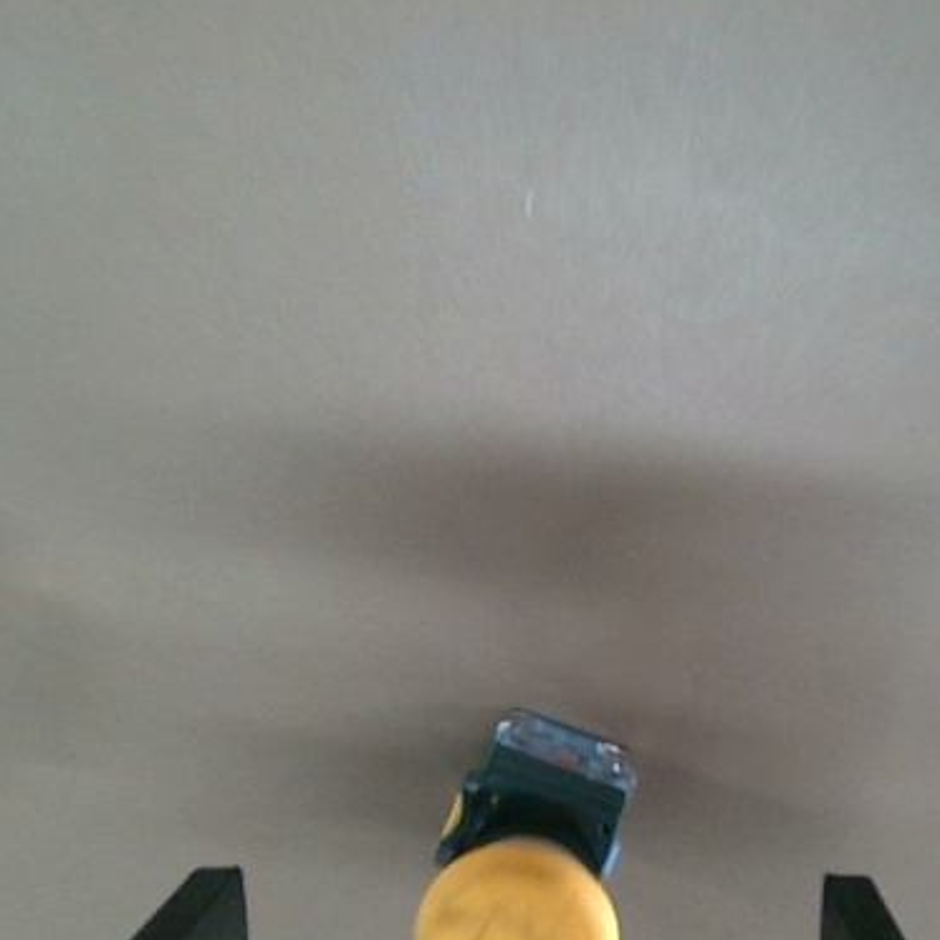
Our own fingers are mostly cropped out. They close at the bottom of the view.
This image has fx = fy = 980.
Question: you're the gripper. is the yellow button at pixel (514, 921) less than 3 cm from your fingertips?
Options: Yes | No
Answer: Yes

